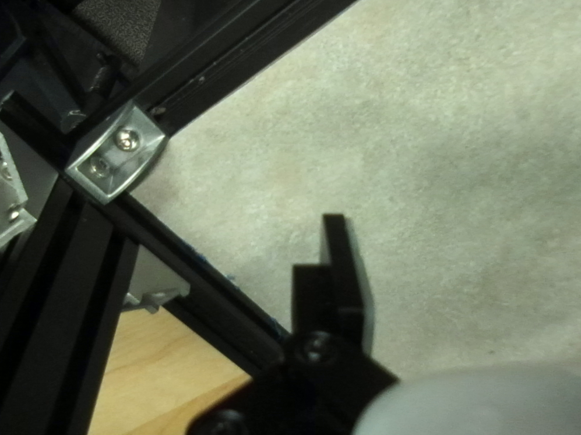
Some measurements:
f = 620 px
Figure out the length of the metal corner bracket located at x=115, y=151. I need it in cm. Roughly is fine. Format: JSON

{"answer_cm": 4}

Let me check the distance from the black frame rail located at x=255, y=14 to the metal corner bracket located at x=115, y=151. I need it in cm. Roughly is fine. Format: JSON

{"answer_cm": 7}

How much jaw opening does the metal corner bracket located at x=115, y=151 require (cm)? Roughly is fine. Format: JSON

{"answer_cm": 2}

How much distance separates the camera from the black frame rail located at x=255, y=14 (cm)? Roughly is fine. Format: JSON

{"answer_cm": 21}

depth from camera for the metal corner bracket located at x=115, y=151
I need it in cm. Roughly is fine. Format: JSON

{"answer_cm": 23}

